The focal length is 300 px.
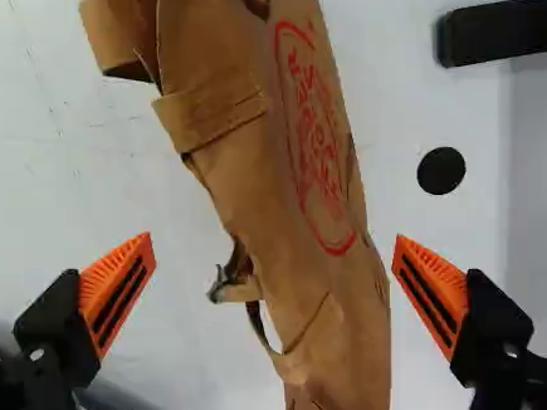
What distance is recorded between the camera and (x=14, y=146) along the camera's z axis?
360 millimetres

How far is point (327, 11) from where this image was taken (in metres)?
0.34

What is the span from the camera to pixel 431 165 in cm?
43.1

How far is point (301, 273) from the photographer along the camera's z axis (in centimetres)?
13.6

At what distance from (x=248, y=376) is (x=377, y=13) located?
569mm

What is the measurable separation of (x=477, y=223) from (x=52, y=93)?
0.61m

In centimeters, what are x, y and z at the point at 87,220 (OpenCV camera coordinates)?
(-24.6, 2.0, 40.1)

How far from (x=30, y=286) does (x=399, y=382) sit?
61.6cm

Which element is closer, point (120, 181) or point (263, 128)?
point (263, 128)

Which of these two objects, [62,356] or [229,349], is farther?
[229,349]

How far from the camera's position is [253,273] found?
0.12 m

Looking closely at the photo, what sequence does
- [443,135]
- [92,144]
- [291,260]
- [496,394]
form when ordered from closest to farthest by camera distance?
[496,394] < [291,260] < [92,144] < [443,135]

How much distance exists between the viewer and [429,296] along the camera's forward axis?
14.3cm

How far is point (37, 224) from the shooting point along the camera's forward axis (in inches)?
15.60

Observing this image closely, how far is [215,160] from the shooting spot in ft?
0.35

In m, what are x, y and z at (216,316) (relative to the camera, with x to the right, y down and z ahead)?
(-0.086, 0.167, 0.471)

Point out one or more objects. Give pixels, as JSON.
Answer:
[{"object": "bag", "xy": [297, 155]}]

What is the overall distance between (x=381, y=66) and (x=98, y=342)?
40.0cm
